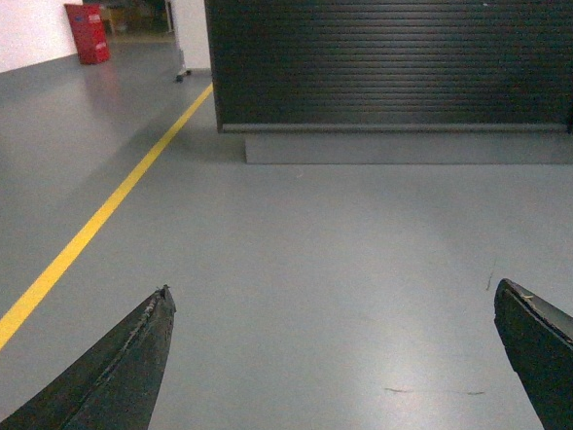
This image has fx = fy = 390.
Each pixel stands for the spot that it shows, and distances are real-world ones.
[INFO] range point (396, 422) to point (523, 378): 704 mm
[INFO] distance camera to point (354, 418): 689 mm
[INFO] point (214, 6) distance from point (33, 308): 1130 mm
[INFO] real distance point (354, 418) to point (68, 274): 919 mm
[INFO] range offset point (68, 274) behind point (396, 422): 479 mm
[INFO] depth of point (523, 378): 87 mm
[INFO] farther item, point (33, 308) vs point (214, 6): point (214, 6)
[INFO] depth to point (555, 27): 1264 mm
